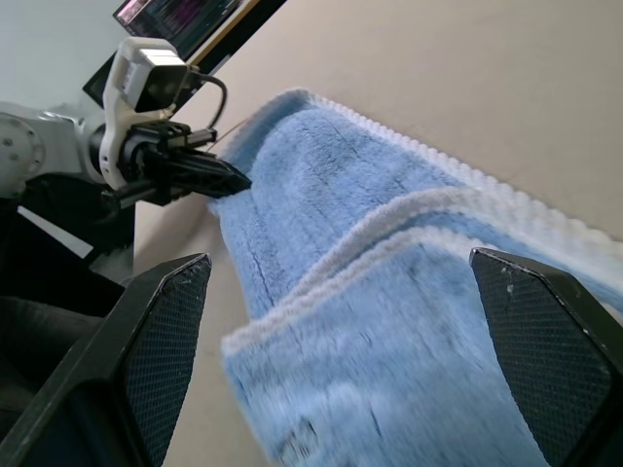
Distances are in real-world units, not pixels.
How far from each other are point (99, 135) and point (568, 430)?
34.3 cm

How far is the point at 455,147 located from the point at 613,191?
0.232 feet

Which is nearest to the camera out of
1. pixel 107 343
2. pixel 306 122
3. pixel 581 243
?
pixel 107 343

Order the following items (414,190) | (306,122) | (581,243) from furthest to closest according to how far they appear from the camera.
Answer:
(306,122), (414,190), (581,243)

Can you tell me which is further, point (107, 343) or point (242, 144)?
point (242, 144)

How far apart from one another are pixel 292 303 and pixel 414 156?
0.093 meters

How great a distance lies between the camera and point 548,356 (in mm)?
68

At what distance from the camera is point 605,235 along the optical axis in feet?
0.398

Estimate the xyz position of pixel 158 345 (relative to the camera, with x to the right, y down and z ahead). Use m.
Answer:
(-0.027, 0.020, 0.069)

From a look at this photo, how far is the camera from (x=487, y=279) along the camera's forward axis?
9.2cm

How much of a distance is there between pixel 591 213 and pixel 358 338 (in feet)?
0.299

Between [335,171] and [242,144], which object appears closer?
[335,171]

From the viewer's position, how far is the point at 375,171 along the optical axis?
199 millimetres

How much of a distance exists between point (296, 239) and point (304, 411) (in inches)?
3.67

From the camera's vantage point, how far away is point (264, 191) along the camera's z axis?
0.261m

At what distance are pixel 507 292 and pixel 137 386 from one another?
0.075 m

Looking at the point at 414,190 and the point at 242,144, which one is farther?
the point at 242,144

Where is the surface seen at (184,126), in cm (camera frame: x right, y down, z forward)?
(-9.5, -8.3, 30.0)

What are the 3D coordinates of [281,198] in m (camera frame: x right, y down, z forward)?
(-0.015, -0.021, 0.240)

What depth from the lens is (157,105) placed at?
28.9 centimetres

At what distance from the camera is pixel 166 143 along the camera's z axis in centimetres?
28.3

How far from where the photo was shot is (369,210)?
7.25 inches

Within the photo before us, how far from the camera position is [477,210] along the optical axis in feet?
0.472
